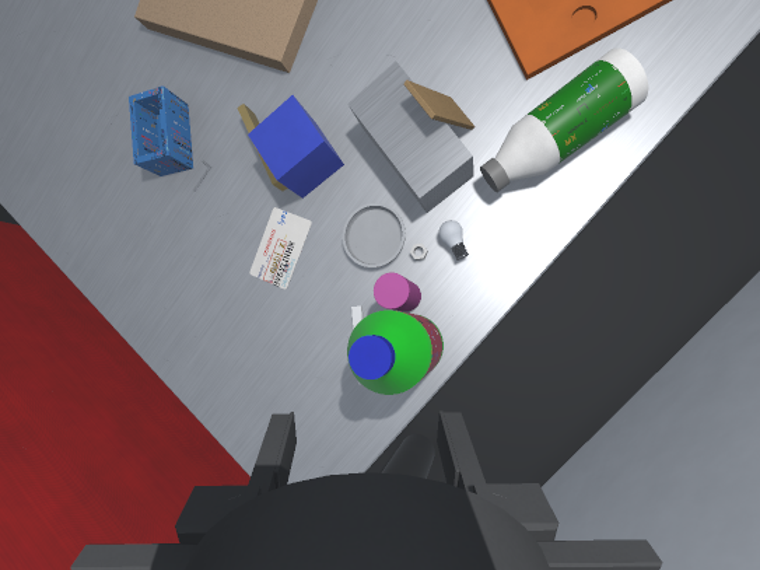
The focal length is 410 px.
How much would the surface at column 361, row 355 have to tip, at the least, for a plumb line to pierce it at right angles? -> 0 deg
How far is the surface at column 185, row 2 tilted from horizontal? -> 0 deg
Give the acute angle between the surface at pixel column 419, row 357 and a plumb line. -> 31 deg
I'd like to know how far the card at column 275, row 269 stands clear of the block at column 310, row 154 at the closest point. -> 2.1cm
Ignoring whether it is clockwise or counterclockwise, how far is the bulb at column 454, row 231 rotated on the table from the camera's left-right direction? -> 65 deg
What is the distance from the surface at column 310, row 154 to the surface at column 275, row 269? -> 14.0cm
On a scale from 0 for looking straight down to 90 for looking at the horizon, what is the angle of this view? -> 15 deg
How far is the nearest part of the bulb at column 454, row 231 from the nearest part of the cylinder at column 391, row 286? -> 4.8cm
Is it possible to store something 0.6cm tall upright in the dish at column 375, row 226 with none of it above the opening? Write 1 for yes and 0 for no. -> 1
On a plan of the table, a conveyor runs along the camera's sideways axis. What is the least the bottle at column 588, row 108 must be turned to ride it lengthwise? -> 35 deg
